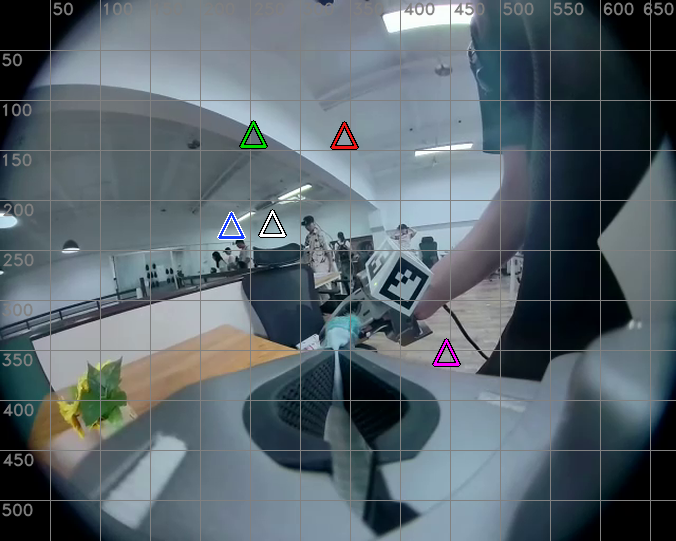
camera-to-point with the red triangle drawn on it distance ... 2.4 m
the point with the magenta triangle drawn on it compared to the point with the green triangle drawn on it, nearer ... The point with the green triangle drawn on it
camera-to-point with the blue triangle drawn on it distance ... 5.1 m
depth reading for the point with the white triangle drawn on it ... 5.2 m
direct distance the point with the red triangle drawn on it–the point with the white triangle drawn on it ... 3.8 m
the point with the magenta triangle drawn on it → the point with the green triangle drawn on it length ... 2.7 m
